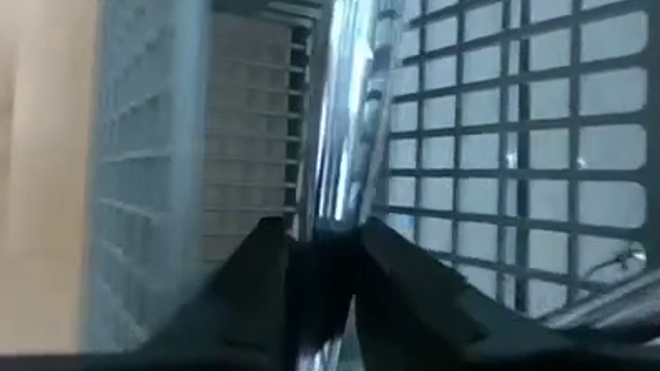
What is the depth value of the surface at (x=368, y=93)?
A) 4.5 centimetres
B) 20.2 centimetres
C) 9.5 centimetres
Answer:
C
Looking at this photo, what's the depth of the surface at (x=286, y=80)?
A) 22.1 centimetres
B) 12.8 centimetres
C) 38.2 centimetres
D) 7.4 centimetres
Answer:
A
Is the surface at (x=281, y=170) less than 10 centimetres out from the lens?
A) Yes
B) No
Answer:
B
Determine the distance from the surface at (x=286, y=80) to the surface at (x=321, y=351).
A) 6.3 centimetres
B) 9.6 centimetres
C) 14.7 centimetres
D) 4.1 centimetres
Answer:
C
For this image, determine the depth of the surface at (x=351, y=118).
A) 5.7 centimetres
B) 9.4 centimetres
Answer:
B
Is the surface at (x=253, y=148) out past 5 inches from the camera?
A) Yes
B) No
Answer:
A
